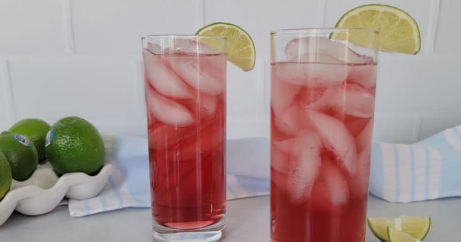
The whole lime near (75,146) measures forty-seven millimetres across.
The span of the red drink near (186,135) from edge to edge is fifty-one millimetres.
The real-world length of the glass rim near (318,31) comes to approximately sixty-four millimetres.
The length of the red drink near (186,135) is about one hundred twenty-eight millimetres.
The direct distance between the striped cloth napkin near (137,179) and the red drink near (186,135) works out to one hundred twenty-five millimetres.
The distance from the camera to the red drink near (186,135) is four hundred forty-six millimetres.
